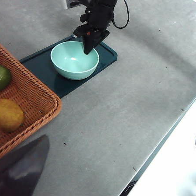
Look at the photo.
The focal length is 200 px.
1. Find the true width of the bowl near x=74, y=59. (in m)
0.122 m
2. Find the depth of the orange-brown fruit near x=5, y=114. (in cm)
The camera is 38.6 cm from the orange-brown fruit near x=5, y=114.
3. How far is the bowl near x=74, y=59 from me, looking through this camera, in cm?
About 56.6 cm.
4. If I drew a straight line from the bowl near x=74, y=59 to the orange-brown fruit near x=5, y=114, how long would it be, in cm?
It comes to 24.1 cm.
